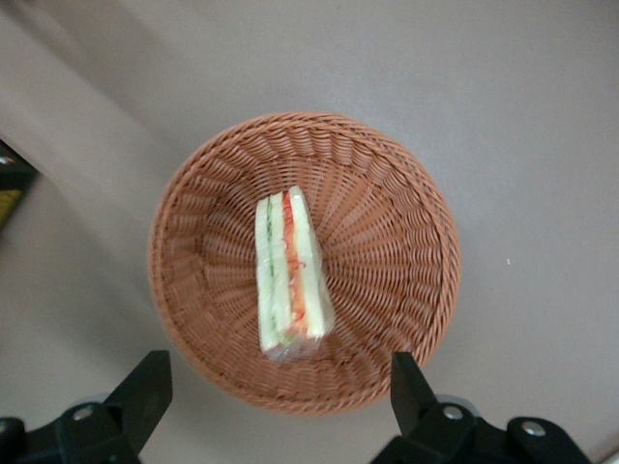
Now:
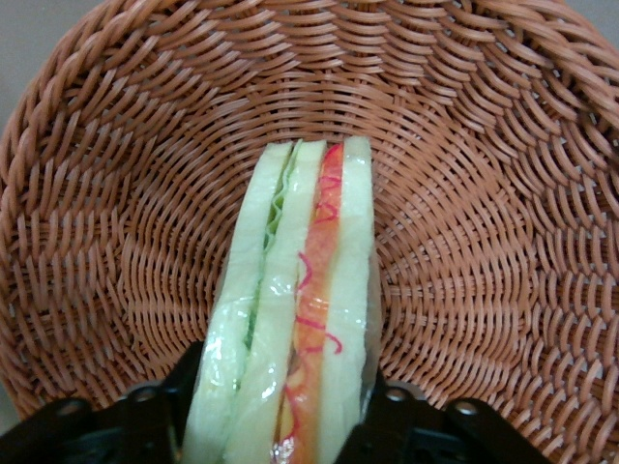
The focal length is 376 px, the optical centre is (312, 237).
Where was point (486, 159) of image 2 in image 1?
[357, 175]
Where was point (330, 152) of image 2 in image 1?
[284, 196]
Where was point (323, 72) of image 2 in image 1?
[272, 161]
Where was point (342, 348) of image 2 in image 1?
[305, 265]
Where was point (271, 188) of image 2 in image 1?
[264, 219]
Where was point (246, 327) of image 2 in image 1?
[270, 269]
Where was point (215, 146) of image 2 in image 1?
[234, 209]
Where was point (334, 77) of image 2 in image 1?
[277, 162]
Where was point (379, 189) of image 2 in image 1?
[314, 204]
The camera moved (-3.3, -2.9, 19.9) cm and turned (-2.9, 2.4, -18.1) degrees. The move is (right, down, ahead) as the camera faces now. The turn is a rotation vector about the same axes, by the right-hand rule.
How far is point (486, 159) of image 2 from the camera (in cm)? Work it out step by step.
Match in image 1: (357, 175)
Lens distortion: small
Corrected for the turn = (357, 175) rotated by (2.9, -2.4, 18.1) degrees = (362, 171)
Disparity in x = 362 − 486 = -124 px
Pixels from centre = 362 − 312 = 50 px
Depth = (focal length × move right − pixels from centre × move ahead) / disparity = (376 × (-3.3) − 50 × 19.9) / (-124) = (-1240.8 − 995) / (-124) = -2235.8 / (-124) = 18.0 cm
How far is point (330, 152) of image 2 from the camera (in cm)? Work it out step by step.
Match in image 1: (284, 196)
Lens distortion: small
Corrected for the turn = (284, 196) rotated by (2.9, -2.4, 18.1) degrees = (285, 168)
Disparity in x = 285 − 330 = -45 px
Pixels from centre = 285 − 312 = -27 px
Depth = (focal length × move right − pixels from centre × move ahead) / disparity = (376 × (-3.3) − (-27) × 19.9) / (-45) = (-1240.8 − (-537.3)) / (-45) = -703.5 / (-45) = 15.6 cm
